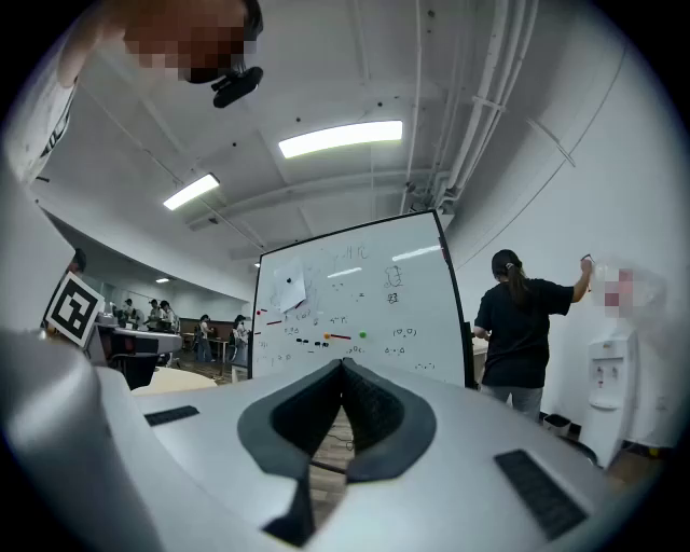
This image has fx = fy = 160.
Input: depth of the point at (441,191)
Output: approx. 6.5 feet
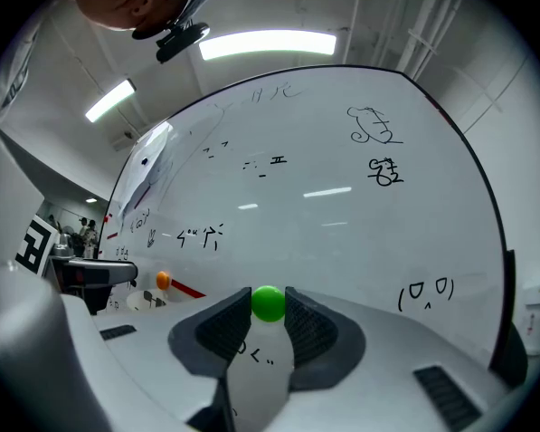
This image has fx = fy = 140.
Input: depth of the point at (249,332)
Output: approx. 0.4 feet
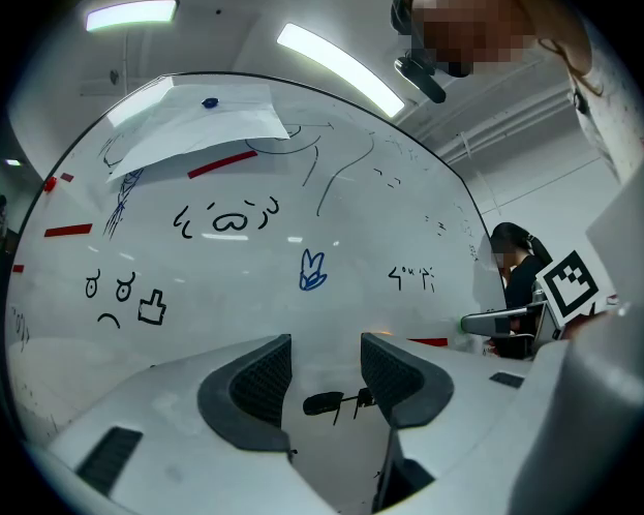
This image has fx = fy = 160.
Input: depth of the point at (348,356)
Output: approx. 0.4 feet
